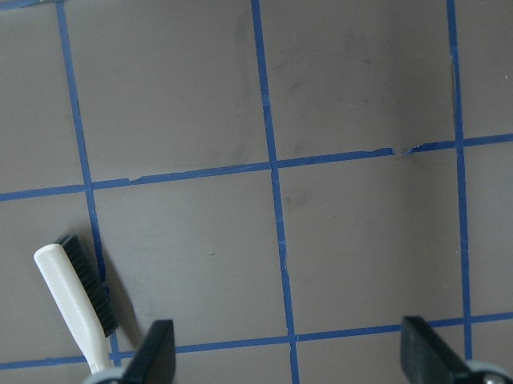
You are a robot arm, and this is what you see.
How far in the gripper's pointing direction does the white brush handle lie beyond the fingertips, in millimeters?
279 millimeters
State the lateral offset of the white brush handle with respect to the gripper tips. In millimeters, please.
247 millimeters to the left
